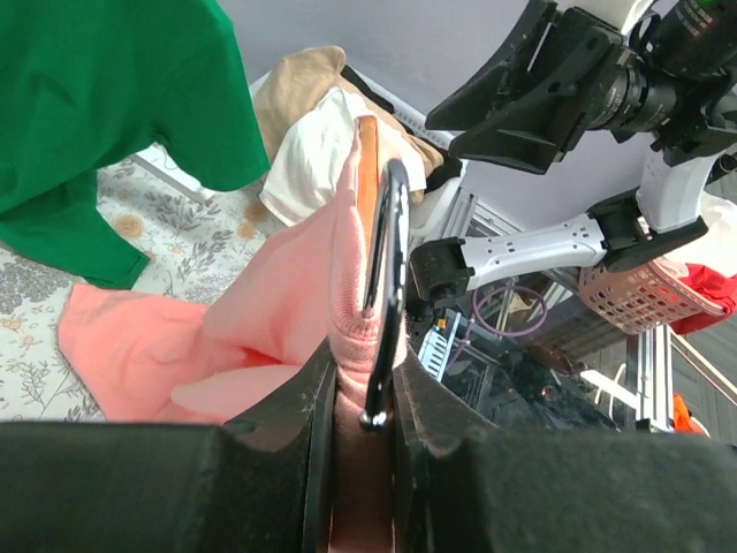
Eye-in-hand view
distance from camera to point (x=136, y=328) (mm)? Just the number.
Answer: 551
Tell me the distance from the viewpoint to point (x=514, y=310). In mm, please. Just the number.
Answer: 824
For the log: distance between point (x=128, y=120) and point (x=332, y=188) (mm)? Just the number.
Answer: 247
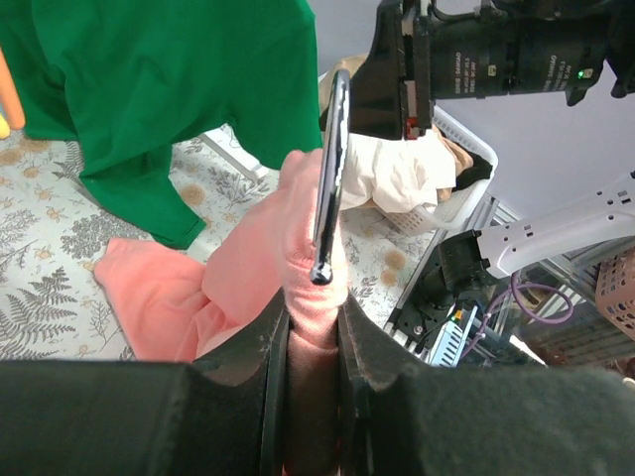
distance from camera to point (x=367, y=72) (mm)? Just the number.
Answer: 291
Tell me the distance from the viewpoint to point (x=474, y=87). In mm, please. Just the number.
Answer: 273
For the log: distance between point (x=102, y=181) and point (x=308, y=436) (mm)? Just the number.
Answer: 556
